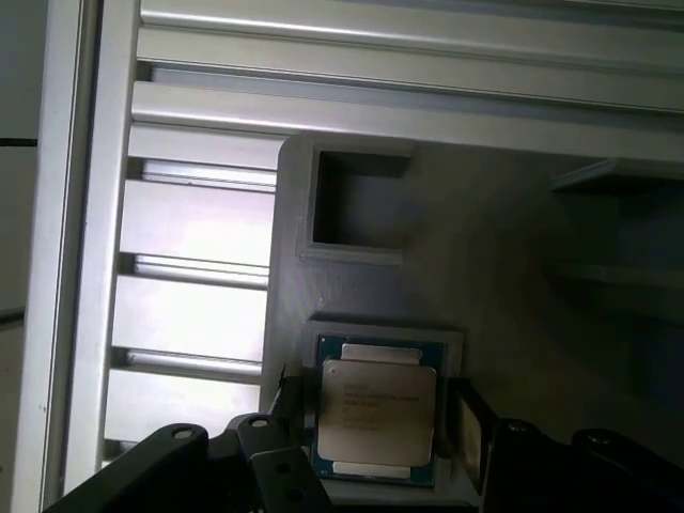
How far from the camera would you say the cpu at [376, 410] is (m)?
0.156

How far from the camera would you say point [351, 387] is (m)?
0.156

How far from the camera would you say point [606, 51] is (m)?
0.169

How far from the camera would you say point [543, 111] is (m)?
0.171

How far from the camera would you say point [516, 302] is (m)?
0.166

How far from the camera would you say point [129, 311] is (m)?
0.175

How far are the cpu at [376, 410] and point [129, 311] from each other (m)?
0.109

